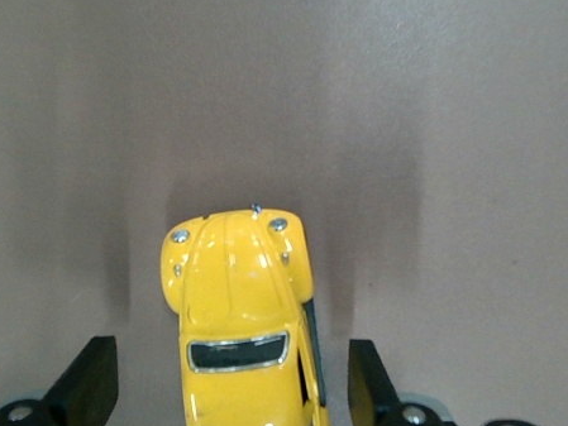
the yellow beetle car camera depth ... 0.138 m
